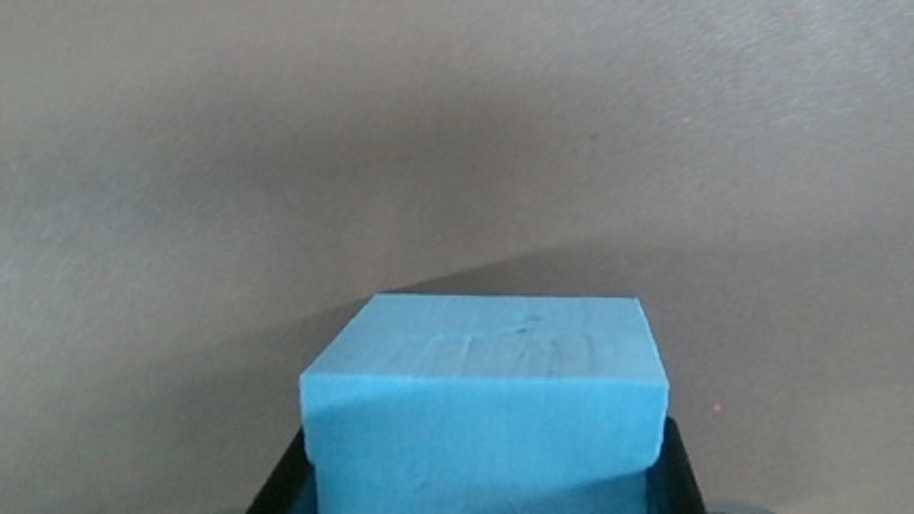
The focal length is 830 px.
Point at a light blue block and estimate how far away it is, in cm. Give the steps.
Position in the image: (482, 431)
Edge pixels: (320, 480), (643, 480)
Size in the image = 643 − 320 = 323 px
Physical size ≈ 5.2 cm
Distance from the camera = focal length × physical size ÷ size in the image = 830 × 5.2 ÷ 323 = 13.4 cm
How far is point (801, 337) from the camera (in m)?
0.191
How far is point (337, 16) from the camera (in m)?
0.188
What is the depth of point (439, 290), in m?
0.192
